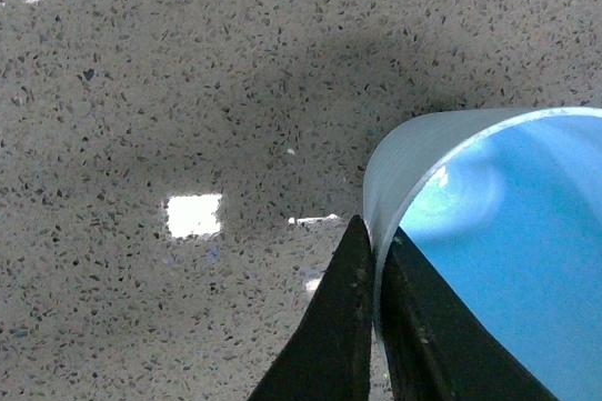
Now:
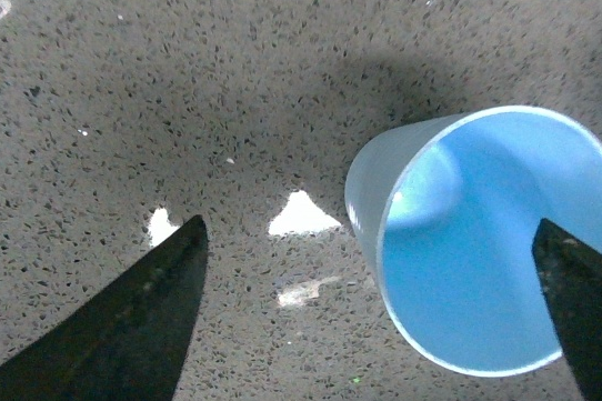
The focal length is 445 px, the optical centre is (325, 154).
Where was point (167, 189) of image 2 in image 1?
[224, 181]
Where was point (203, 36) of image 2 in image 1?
[266, 16]
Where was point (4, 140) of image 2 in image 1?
[57, 126]
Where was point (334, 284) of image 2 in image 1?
hidden
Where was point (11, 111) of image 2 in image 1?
[64, 95]
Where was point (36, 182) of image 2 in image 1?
[88, 171]
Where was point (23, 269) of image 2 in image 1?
[75, 262]
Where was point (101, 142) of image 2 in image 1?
[156, 130]
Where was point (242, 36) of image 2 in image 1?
[307, 18]
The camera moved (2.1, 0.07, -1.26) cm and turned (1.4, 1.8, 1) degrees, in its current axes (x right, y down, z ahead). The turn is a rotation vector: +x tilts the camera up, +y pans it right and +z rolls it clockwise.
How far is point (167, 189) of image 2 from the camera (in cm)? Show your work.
Match in image 1: (224, 181)
Lens distortion: small
With the camera's turn undone = (224, 181) rotated by (-1.4, -1.8, -1) degrees = (210, 194)
Shift in x = 210 - 167 = 43 px
Pixels from centre = 210 - 325 = -115 px
Depth = (focal length * move right - pixels from centre * move ahead) / shift = (445 * 2.1 - (-115) * (-1.26)) / 43 = (934.5 - 144.9) / 43 = 789.6 / 43 = 18.4 cm
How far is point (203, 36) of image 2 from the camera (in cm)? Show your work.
Match in image 1: (266, 16)
Lens distortion: small
With the camera's turn undone = (266, 16) rotated by (-1.4, -1.8, -1) degrees = (250, 28)
Shift in x = 250 - 203 = 47 px
Pixels from centre = 250 - 325 = -75 px
Depth = (focal length * move right - pixels from centre * move ahead) / shift = (445 * 2.1 - (-75) * (-1.26)) / 47 = (934.5 - 94.5) / 47 = 840 / 47 = 17.9 cm
